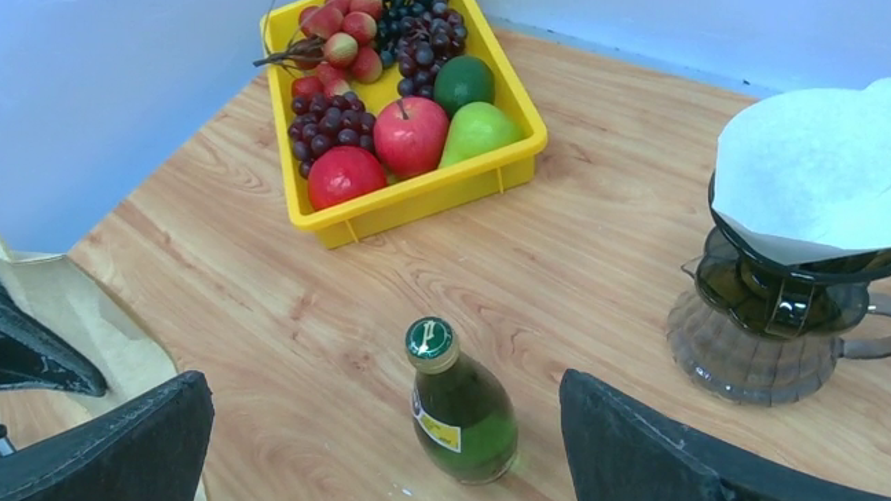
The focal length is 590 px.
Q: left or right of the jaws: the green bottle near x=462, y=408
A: Right, no doubt.
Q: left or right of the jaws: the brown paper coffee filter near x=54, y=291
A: Left, no doubt.
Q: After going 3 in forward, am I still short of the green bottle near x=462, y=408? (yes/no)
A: yes
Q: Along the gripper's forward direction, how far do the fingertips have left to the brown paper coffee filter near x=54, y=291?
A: Close to 2.2 cm.
